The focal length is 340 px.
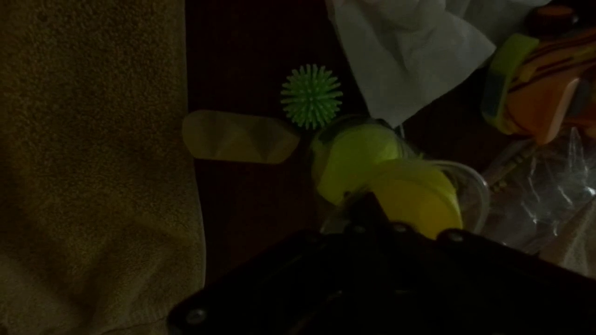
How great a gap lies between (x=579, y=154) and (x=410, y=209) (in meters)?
0.24

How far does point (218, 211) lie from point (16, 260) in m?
0.14

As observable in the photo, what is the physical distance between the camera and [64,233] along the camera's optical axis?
0.23 m

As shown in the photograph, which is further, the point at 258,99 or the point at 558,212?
the point at 558,212

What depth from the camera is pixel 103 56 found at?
179 millimetres

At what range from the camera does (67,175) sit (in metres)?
0.21

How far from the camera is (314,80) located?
0.22 meters

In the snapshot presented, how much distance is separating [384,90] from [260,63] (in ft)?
0.26

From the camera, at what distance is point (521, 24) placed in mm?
236

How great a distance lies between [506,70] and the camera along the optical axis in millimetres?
232

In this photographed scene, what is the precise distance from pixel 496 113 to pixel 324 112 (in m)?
0.13

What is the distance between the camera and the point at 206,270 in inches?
12.22

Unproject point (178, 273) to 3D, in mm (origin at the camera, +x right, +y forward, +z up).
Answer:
(-105, 294, -89)

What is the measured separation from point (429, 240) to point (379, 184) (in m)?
0.04

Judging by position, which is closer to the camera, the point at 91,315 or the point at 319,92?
the point at 319,92

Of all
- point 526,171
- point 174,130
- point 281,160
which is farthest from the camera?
point 526,171

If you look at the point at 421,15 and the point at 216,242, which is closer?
the point at 421,15

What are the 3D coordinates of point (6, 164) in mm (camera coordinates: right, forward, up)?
(-167, 194, 3)

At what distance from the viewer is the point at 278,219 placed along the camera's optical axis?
29.5 centimetres

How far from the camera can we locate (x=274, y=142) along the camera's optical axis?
0.756 ft

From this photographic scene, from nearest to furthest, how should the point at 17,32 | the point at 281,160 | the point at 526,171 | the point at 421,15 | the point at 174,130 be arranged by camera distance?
the point at 17,32 < the point at 421,15 < the point at 174,130 < the point at 281,160 < the point at 526,171

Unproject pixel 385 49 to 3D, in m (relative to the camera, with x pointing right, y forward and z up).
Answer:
(0.052, 0.208, 0.074)

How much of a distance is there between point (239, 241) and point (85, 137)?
0.479 feet
